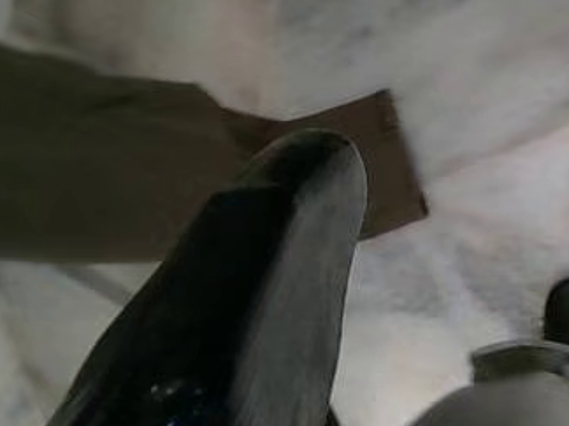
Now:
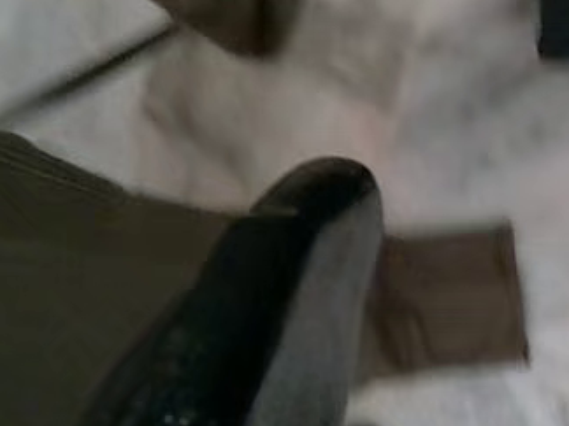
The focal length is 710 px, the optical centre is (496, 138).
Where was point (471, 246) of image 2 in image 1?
[360, 114]
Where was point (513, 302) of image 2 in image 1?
[405, 161]
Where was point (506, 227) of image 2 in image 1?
[392, 91]
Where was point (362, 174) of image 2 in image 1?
on the gripper
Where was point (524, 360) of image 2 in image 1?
[420, 214]
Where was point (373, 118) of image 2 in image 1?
[252, 4]
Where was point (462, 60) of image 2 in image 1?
out of view
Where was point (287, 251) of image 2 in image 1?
on the gripper
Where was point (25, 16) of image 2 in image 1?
out of view
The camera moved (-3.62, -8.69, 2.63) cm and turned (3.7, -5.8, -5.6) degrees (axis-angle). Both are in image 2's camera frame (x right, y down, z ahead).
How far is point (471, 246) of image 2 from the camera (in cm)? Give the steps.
Same point in image 1: (360, 114)
Lens distortion: small
With the camera's turn undone = (360, 114) rotated by (-3.7, 5.8, 5.6) degrees = (434, 150)
Shift in y = 150 − 246 = -96 px
Pixels from centre = 150 − 138 = 12 px
Depth = (focal length × move down − pixels from centre × move ahead) / shift = (710 × (-8.69) − 12 × 2.63) / (-96) = (-6169.9 − 31.56) / (-96) = -6201.46 / (-96) = 64.6 cm
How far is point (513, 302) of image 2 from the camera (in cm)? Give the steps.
Same point in image 1: (405, 161)
Lens distortion: small
With the camera's turn undone = (405, 161) rotated by (-3.7, 5.8, 5.6) degrees = (473, 201)
Shift in y = 201 − 302 = -101 px
Pixels from centre = 201 − 138 = 63 px
Depth = (focal length × move down − pixels from centre × move ahead) / shift = (710 × (-8.69) − 63 × 2.63) / (-101) = (-6169.9 − 165.69) / (-101) = -6335.59 / (-101) = 62.7 cm
